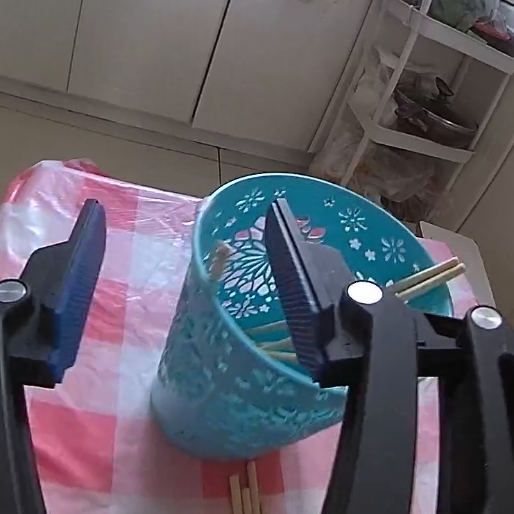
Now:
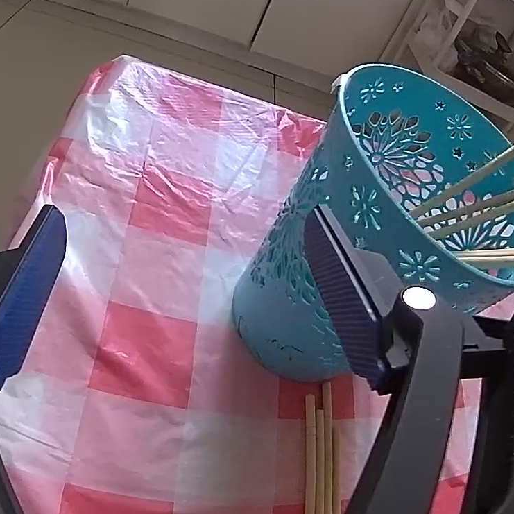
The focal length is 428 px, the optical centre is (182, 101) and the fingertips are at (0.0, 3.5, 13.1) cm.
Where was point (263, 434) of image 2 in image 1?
[189, 513]
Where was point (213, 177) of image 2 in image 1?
[129, 277]
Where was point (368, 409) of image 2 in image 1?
[298, 481]
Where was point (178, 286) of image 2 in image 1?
[96, 383]
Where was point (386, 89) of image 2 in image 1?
[267, 196]
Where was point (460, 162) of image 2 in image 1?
[358, 252]
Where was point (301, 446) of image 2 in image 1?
out of view
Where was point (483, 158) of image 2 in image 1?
[381, 246]
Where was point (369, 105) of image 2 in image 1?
[250, 213]
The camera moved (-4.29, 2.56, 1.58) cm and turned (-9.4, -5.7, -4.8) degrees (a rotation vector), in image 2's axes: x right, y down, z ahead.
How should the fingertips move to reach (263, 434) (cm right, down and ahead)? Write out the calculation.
In image 1: (189, 513)
Lens distortion: too large to triangulate
Depth by eye ≈ 18.3 cm
Right of the camera ≈ 4.6 cm
Down from the camera ≈ 18.7 cm
Offset = (right, down, depth) - fingertips = (4.6, 18.7, 18.3) - (0.0, 3.5, 13.1) = (4.6, 15.2, 5.2) cm
Is that point where the fingertips would close? no
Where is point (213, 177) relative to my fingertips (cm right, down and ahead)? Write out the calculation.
In image 1: (129, 277)
Lens distortion: too large to triangulate
Depth by eye ≈ 32.5 cm
Right of the camera = (x - centre x) * depth / focal length = (213 - 182) * 32.5 / 428 = 2.4 cm
Down from the camera = (y - centre y) * depth / focal length = (177 - 101) * 32.5 / 428 = 5.8 cm
Offset = (right, down, depth) - fingertips = (2.4, 5.8, 32.5) - (0.0, 3.5, 13.1) = (2.4, 2.3, 19.4) cm
Is that point where the fingertips would close? no
